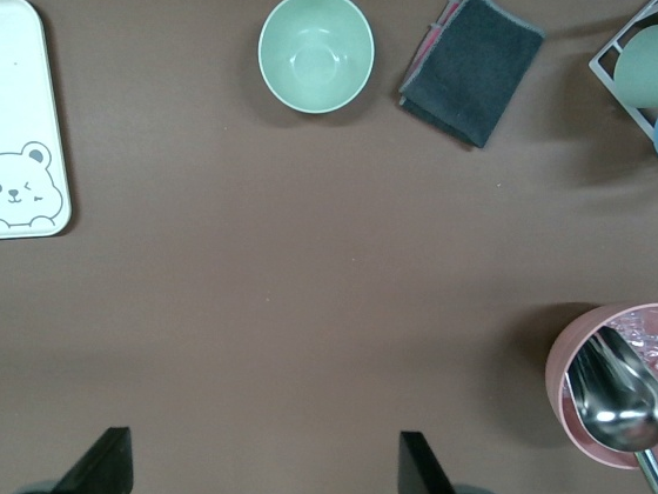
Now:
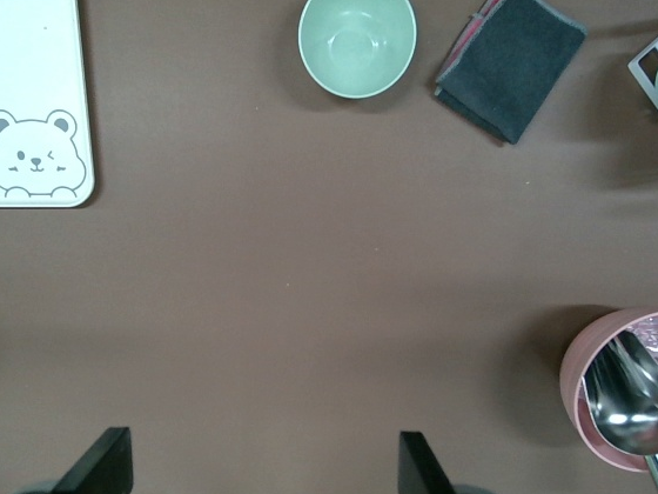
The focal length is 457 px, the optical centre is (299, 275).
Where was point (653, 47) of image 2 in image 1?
[612, 45]
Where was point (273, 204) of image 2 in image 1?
[247, 221]
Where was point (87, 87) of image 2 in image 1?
[59, 118]
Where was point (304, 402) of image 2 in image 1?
[292, 416]
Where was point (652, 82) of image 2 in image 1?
[612, 79]
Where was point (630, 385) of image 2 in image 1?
[615, 381]
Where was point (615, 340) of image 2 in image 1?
[596, 336]
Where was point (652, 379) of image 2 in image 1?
[637, 374]
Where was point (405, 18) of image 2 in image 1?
[363, 31]
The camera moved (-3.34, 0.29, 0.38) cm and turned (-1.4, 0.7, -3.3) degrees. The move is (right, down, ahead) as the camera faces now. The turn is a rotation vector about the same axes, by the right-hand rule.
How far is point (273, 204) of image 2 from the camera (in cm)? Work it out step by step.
Match in image 1: (247, 221)
Lens distortion: small
With the camera's turn undone = (247, 221) rotated by (1.4, -0.7, 3.3) degrees = (245, 206)
Disparity in x = 245 - 273 = -28 px
Pixels from centre = 245 - 299 = -54 px
Depth = (focal length * move right - pixels from centre * move ahead) / disparity = (457 * (-3.34) - (-54) * 0.38) / (-28) = (-1526.38 - (-20.52)) / (-28) = -1505.86 / (-28) = 53.8 cm
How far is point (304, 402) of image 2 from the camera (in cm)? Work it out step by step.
Match in image 1: (292, 416)
Lens distortion: small
With the camera's turn undone = (292, 416) rotated by (1.4, -0.7, 3.3) degrees = (279, 403)
Disparity in x = 279 - 304 = -25 px
Pixels from centre = 279 - 299 = -20 px
Depth = (focal length * move right - pixels from centre * move ahead) / disparity = (457 * (-3.34) - (-20) * 0.38) / (-25) = (-1526.38 - (-7.6)) / (-25) = -1518.78 / (-25) = 60.8 cm
